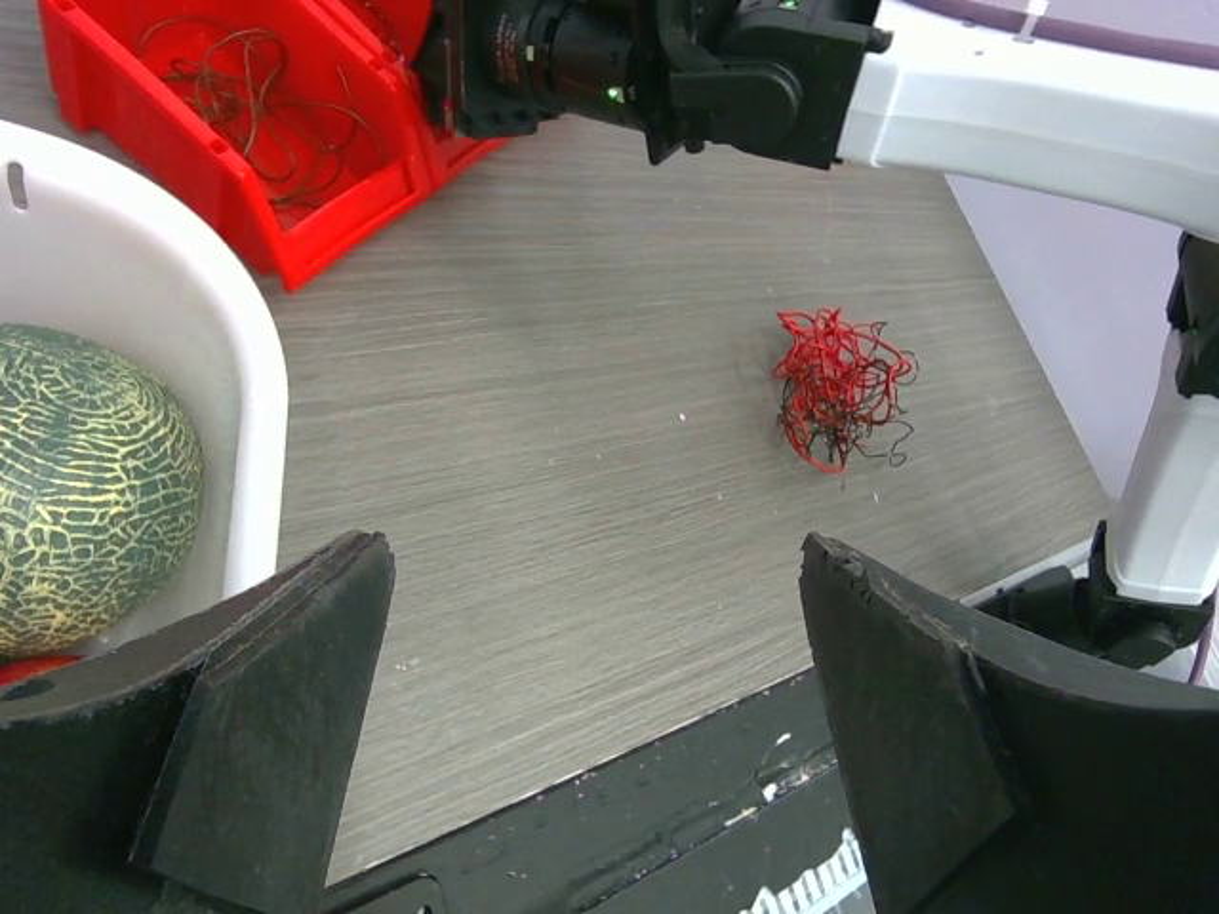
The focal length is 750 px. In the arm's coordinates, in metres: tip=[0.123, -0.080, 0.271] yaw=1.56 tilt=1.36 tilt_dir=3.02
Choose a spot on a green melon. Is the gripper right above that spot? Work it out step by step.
Green melon: at (77, 476)
Going straight down, the gripper lands at: (347, 709)
Offset right in the image ~ -0.114 m
Offset up in the image ~ 0.051 m
Image right, in the arm's axes = (cos(yaw), sin(yaw)) = (cos(1.56), sin(1.56)) = (0.011, 1.000)
Image up, in the arm's axes = (-sin(yaw), cos(yaw)) = (-1.000, 0.011)
Move = offset right * image right + offset up * image up = -0.114 * (0.011, 1.000) + 0.051 * (-1.000, 0.011) = (-0.052, -0.113) m
Target = tip + move = (0.123, -0.080) + (-0.052, -0.113) = (0.071, -0.193) m
Length of the move = sqrt((-0.052)**2 + (-0.113)**2) = 0.124 m
Lined up (within 0.02 m)? 0.124 >= 0.02, so no
